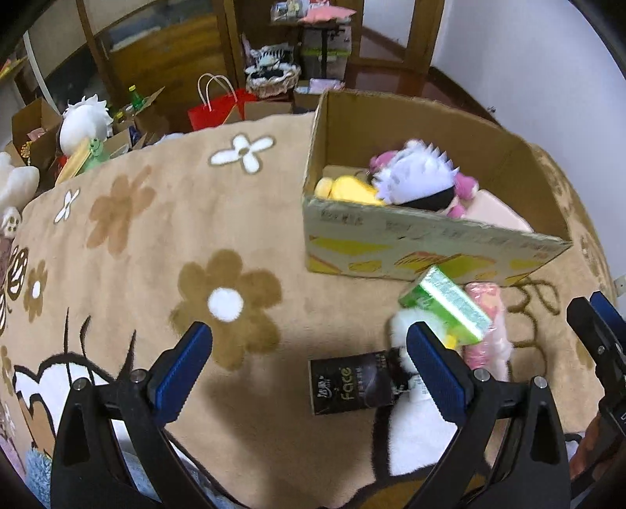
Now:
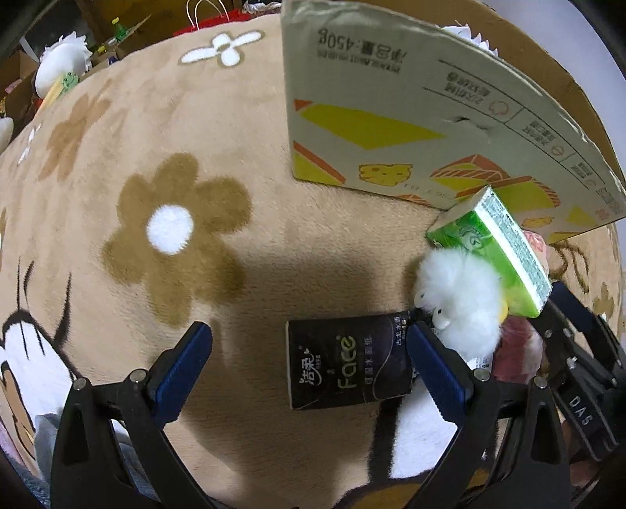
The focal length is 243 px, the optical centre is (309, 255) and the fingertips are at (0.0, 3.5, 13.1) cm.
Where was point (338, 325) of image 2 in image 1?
[340, 361]
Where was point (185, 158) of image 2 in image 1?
[230, 254]
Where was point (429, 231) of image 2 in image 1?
[400, 296]
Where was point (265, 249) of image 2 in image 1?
[292, 317]
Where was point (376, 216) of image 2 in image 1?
[363, 291]
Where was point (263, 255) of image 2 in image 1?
[292, 321]
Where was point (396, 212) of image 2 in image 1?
[376, 287]
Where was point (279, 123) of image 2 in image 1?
[295, 228]
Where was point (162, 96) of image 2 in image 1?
[201, 196]
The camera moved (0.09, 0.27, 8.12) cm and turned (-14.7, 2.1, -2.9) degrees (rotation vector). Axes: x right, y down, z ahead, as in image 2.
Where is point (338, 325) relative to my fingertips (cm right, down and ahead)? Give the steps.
Same point in image 1: (340, 361)
Lens distortion: too large to triangulate
Depth ≈ 11.1 cm
Right of the camera = (x − centre x) × depth / focal length = (338 − 309) × 11.1 / 243 = 1.3 cm
Down from the camera = (y − centre y) × depth / focal length = (325 − 255) × 11.1 / 243 = 3.2 cm
From the fingertips = (right, down, depth) − fingertips = (1.3, 3.2, 11.1) − (0.0, 3.5, 13.1) = (1.3, -0.3, -2.0) cm
Would closing now pinch that exact spot? yes
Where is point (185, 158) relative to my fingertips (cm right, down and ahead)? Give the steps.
Same point in image 1: (230, 254)
Lens distortion: too large to triangulate
Depth ≈ 14.7 cm
Right of the camera ≈ -8.9 cm
Down from the camera ≈ -7.0 cm
From the fingertips = (right, down, depth) − fingertips = (-8.9, -7.0, 14.7) − (0.0, 3.5, 13.1) = (-8.9, -10.5, 1.6) cm
Would closing now pinch that exact spot? no
